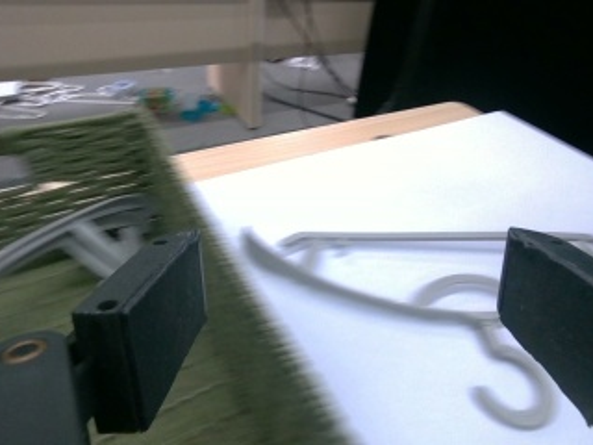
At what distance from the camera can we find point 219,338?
280 millimetres

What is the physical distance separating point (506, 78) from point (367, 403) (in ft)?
3.97

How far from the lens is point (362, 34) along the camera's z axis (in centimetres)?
180.7

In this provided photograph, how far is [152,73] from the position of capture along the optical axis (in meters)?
2.31

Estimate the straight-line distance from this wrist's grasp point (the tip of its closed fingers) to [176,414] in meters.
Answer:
0.21

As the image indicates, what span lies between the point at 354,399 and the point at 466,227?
24.8 centimetres

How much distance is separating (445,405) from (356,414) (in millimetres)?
66

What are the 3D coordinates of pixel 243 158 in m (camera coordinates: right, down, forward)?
(-0.069, -0.085, 0.542)

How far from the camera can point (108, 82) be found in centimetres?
221.2

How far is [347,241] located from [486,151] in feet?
1.01

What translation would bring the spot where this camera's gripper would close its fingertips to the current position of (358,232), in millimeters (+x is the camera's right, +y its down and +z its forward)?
(49, 3, 308)

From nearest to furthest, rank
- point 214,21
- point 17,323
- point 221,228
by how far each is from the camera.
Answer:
point 17,323 → point 221,228 → point 214,21

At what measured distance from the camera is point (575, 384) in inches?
2.86

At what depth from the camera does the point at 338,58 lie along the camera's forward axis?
200.2 centimetres

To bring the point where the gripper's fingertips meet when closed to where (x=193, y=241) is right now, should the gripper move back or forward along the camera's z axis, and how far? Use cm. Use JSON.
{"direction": "back", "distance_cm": 1.9}

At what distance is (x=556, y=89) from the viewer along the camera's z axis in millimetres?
1048

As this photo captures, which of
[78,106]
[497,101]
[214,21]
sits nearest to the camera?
[497,101]

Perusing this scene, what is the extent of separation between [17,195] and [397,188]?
377mm

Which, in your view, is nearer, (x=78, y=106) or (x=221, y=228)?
(x=221, y=228)

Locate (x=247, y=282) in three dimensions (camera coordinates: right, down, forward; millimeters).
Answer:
(-24, 30, 203)

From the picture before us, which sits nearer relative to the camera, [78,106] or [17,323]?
[17,323]

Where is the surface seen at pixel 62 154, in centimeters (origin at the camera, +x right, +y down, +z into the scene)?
(-17.7, -5.1, 31.5)

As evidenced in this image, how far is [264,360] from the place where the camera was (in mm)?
205

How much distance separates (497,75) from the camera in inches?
47.36

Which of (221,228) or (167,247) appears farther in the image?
(221,228)

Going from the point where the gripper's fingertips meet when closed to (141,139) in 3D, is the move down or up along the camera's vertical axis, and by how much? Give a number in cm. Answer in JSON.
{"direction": "up", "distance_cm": 7.5}

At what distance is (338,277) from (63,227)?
0.23 metres
